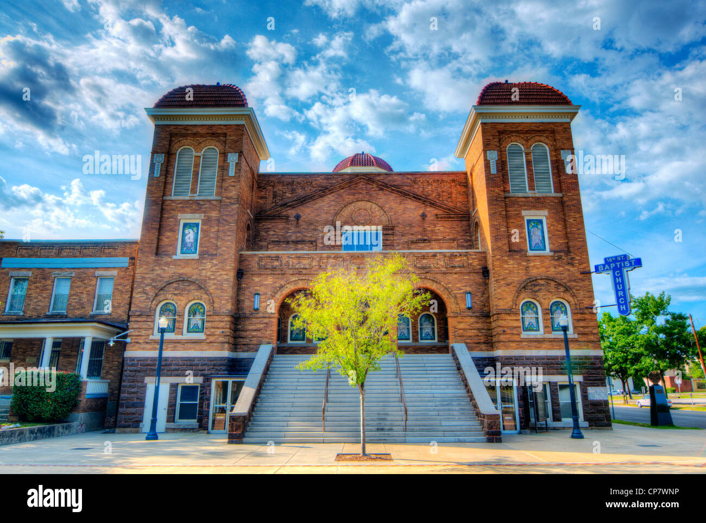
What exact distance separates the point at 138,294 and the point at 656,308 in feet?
112

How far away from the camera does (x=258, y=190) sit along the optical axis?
2391cm

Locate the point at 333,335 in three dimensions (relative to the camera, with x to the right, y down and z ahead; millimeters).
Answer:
(-539, 2058, 12070)

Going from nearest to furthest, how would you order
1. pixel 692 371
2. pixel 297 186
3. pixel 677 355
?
1. pixel 297 186
2. pixel 677 355
3. pixel 692 371

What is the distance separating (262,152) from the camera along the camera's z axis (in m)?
24.3

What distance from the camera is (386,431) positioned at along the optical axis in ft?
45.6

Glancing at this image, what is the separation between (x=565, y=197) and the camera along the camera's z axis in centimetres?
2003

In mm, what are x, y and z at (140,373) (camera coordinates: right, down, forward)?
(-8853, 4659, 18016)

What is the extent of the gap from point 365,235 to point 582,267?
10399 mm

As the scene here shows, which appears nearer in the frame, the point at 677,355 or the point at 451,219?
the point at 451,219

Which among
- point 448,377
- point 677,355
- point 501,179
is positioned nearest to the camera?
point 448,377

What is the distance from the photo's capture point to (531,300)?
18844 mm

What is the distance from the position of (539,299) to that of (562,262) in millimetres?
2092

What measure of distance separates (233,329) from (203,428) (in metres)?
4.11

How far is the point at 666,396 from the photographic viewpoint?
2112cm

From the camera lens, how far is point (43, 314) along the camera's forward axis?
2081cm

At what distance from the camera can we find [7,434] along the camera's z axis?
13.8 meters

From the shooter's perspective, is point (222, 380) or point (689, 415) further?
point (689, 415)

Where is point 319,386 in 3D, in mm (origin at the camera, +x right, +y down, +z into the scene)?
(-1281, 4800, 16547)

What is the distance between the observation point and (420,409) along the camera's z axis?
15008 millimetres

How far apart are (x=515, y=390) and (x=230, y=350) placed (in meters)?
11.9

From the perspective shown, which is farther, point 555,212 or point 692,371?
point 692,371

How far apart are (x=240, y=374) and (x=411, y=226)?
448 inches
